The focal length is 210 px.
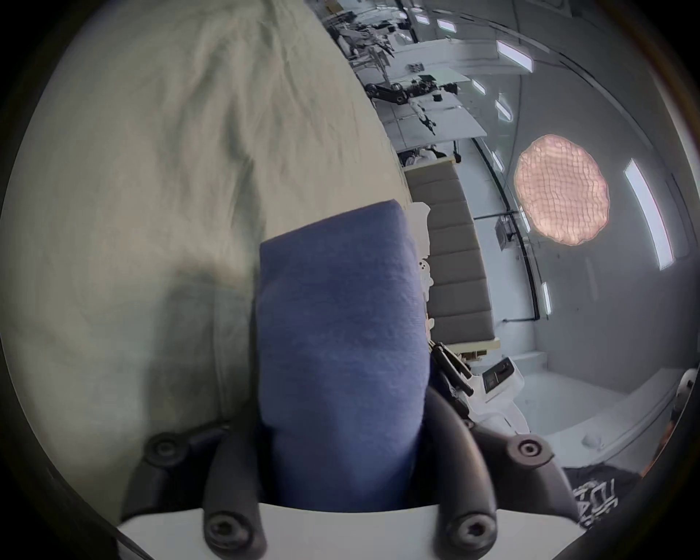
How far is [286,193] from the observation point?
0.380ft

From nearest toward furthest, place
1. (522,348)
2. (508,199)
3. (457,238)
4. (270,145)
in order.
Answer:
(270,145) < (457,238) < (522,348) < (508,199)

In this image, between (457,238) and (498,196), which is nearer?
(457,238)

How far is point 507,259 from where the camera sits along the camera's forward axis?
5050mm

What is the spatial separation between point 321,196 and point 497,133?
897.6 cm

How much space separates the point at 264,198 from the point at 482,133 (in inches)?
130.13

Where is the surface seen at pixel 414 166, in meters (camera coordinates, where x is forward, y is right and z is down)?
(1.220, 0.433, -0.771)

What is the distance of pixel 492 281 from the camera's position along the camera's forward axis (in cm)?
517.7

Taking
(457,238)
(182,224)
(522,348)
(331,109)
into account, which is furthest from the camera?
(522,348)

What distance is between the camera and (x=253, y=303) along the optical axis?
0.084m

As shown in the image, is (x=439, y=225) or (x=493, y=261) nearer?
(x=439, y=225)

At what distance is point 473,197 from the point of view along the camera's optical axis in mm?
5888

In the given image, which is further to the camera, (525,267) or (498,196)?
(498,196)

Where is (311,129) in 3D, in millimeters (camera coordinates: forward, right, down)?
(158, -36, -141)

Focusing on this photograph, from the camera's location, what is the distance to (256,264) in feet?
0.290

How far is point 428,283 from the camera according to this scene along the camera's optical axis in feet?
3.066

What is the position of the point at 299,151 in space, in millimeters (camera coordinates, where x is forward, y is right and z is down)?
(135, -39, -98)

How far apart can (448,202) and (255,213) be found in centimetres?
123.7

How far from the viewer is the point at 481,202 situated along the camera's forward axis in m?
5.741

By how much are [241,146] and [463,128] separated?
3383mm

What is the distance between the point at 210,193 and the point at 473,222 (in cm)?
124.1

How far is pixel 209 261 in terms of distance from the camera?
0.066 m

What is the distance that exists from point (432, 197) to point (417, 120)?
259.8cm
